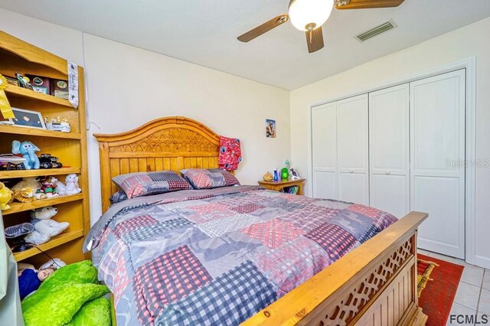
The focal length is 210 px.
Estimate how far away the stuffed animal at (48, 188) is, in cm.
173.9
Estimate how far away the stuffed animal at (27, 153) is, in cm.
158.4
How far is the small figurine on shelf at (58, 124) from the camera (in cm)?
181.2
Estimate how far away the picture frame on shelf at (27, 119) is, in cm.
165.4
